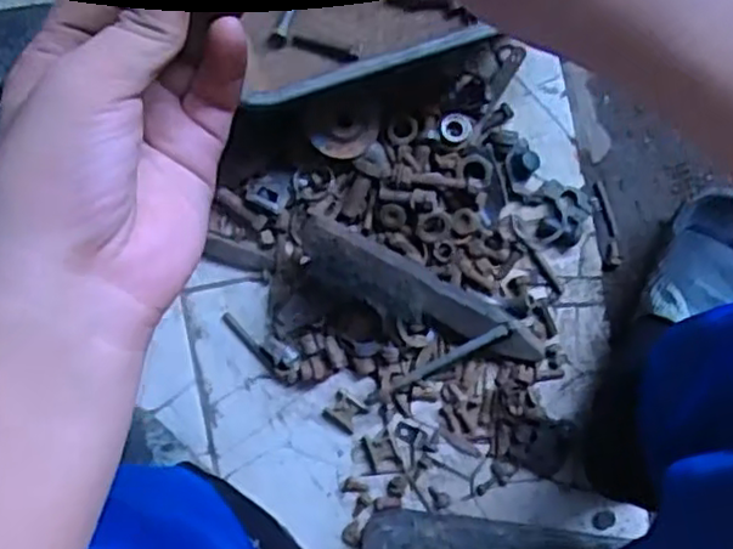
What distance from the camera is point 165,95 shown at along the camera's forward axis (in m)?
0.31

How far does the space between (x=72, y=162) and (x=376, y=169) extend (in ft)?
1.68

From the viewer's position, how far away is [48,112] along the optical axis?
0.26 metres

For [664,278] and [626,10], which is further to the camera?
[664,278]

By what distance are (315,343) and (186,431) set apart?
0.513 ft

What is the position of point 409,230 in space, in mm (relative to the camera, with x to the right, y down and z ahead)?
(39, -41, 759)

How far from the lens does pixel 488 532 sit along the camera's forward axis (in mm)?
733

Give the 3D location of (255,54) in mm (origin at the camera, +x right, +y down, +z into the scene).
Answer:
(-106, -210, 774)

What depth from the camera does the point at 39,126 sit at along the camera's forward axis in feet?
0.84

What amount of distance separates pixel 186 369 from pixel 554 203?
386 millimetres

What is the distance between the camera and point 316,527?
2.581 feet

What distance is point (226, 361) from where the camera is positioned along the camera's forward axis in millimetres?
787

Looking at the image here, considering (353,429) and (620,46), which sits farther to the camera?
(353,429)

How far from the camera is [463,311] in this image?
0.74 meters

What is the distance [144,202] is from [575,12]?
15.8 centimetres

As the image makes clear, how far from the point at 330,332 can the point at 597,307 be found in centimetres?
25.4

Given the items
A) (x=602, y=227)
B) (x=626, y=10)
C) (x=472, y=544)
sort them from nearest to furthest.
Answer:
(x=626, y=10), (x=472, y=544), (x=602, y=227)

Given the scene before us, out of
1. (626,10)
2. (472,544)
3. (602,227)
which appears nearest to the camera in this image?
(626,10)

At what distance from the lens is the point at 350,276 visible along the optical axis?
70.5 centimetres

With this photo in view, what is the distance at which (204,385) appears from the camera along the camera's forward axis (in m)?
0.79

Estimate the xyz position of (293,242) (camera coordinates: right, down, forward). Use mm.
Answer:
(-69, -31, 772)

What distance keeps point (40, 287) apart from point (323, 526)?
1.918 ft

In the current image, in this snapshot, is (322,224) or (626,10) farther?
(322,224)
